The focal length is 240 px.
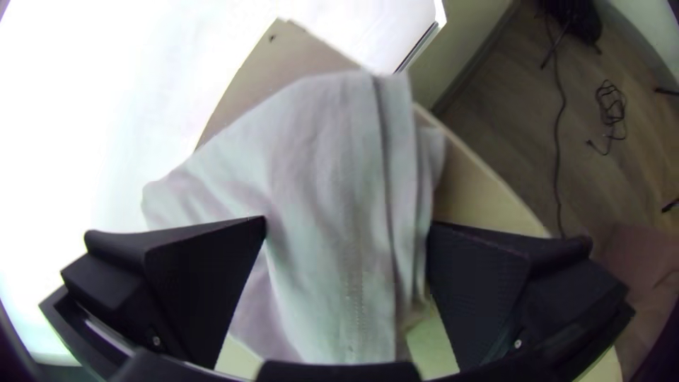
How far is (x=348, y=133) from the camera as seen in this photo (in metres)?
0.096

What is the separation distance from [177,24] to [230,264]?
23.7 cm

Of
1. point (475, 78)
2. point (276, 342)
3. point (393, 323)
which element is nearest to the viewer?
point (393, 323)

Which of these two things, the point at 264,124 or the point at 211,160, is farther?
the point at 211,160

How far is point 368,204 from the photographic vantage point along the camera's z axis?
9.0 cm

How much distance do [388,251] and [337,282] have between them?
23 mm

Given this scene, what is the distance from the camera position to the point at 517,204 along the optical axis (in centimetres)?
9.6

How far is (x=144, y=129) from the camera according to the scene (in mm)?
222

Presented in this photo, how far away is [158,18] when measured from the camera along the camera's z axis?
157 mm

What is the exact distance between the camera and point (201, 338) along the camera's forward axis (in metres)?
0.053

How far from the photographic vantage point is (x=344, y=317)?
8.3 cm

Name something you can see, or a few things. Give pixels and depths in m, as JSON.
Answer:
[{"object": "cloth", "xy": [332, 197], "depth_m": 0.090}]

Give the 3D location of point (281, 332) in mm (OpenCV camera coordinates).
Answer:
(-33, 98, 111)

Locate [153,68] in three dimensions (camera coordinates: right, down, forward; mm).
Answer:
(-196, -99, 187)

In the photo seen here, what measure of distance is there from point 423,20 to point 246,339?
566mm

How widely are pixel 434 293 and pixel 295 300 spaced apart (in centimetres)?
5.9

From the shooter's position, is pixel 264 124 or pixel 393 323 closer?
pixel 393 323

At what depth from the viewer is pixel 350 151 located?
3.68 inches
